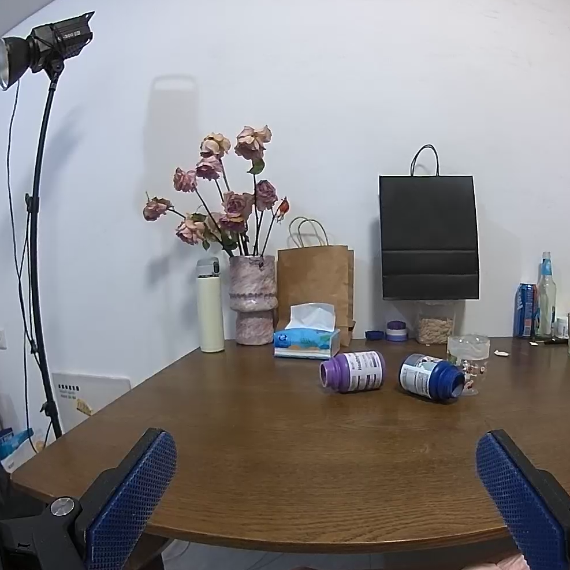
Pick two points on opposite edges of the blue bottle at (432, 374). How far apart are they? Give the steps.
Actual size: about 6.1 cm
Endpoints: (425, 397), (438, 358)
Size in the image = sqrt((438 - 425)^2 + (397 - 358)^2) = 41 px
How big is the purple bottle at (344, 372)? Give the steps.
Actual size: about 10.4 cm
Endpoints: (321, 375), (385, 368)
Size in the image = sqrt((385 - 321)^2 + (375 - 368)^2) = 64 px
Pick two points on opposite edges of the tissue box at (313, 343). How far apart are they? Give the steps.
Actual size: about 14.6 cm
Endpoints: (273, 342), (339, 344)
Size in the image = sqrt((339 - 273)^2 + (344 - 342)^2) = 66 px
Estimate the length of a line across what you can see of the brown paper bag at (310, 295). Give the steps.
Actual size: about 20.8 cm
Endpoints: (277, 296), (353, 295)
Size in the image = sqrt((353 - 277)^2 + (296 - 295)^2) = 76 px
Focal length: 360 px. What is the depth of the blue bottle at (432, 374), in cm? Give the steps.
Depth = focal length * actual size / size in the image = 360 * 6.1 / 41 = 53.6 cm
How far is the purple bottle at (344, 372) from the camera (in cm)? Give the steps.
Depth = focal length * actual size / size in the image = 360 * 10.4 / 64 = 58.5 cm
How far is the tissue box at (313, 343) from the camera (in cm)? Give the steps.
Depth = focal length * actual size / size in the image = 360 * 14.6 / 66 = 79.6 cm
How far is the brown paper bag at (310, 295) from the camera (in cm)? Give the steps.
Depth = focal length * actual size / size in the image = 360 * 20.8 / 76 = 98.5 cm
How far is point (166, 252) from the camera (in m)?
1.01
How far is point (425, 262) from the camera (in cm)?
85.6
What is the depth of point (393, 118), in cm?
90.1
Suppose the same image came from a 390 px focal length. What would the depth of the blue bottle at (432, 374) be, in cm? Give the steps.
Depth = focal length * actual size / size in the image = 390 * 6.1 / 41 = 58.0 cm
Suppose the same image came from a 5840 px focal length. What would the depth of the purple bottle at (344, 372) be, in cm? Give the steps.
Depth = focal length * actual size / size in the image = 5840 * 10.4 / 64 = 949.0 cm
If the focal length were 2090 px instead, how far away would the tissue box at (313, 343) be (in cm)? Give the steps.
Depth = focal length * actual size / size in the image = 2090 * 14.6 / 66 = 462.3 cm
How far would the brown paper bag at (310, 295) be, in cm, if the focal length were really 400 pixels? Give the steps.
Depth = focal length * actual size / size in the image = 400 * 20.8 / 76 = 109.5 cm
